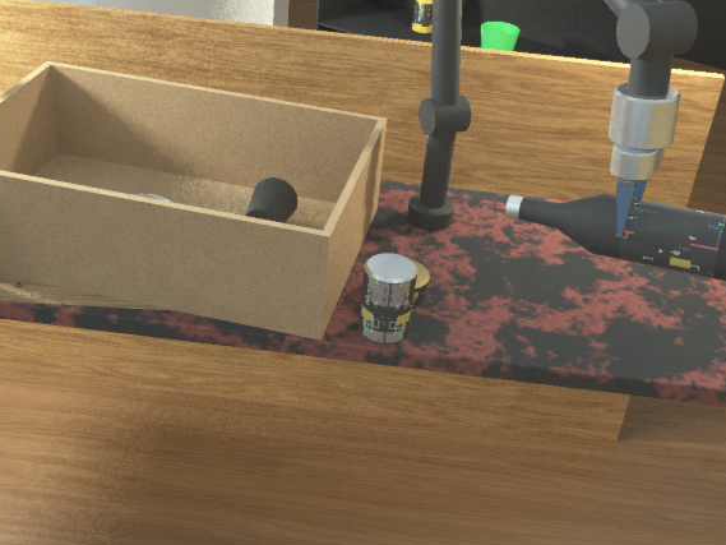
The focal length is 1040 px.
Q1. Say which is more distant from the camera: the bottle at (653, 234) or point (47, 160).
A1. point (47, 160)

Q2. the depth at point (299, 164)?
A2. 177 cm

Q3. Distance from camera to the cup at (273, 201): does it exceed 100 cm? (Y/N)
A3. Y

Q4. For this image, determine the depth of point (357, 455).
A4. 233 cm

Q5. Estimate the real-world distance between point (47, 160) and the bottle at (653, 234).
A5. 109 cm

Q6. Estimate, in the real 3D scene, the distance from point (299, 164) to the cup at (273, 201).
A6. 15 cm

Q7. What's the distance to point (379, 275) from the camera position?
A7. 142 cm

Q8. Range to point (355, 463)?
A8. 230 cm

